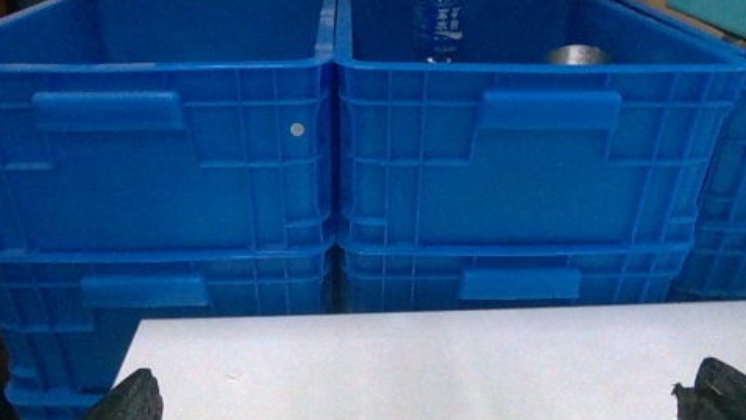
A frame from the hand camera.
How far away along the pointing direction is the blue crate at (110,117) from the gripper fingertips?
about 0.353 metres
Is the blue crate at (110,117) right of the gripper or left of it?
left
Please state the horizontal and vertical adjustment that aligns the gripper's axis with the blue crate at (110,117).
0.189 metres to the left and 0.072 metres down
